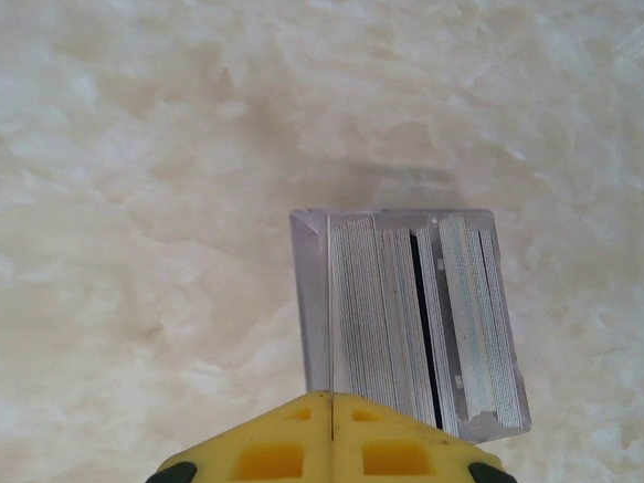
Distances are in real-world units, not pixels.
distance between pixel [562, 276] and pixel [293, 23]	8.9 inches
pixel [293, 23] range from camera	10.7 inches
farthest of pixel [562, 276] and pixel [414, 427]	pixel [562, 276]
pixel [565, 77] depth estimate	11.6 inches
